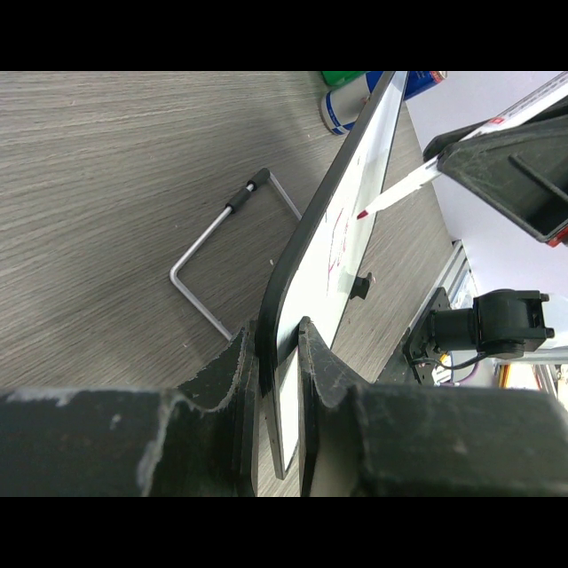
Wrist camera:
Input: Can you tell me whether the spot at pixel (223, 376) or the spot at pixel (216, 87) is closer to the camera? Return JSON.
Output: {"value": "spot at pixel (223, 376)"}
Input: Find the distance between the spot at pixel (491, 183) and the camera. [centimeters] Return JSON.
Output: {"value_cm": 19}
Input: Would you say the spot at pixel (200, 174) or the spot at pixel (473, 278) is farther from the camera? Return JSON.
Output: {"value": "spot at pixel (473, 278)"}
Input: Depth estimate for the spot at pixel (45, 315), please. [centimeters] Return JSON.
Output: {"value_cm": 18}
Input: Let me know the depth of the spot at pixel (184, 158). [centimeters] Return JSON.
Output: {"value_cm": 27}
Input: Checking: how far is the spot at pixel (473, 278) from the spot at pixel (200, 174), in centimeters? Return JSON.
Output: {"value_cm": 71}
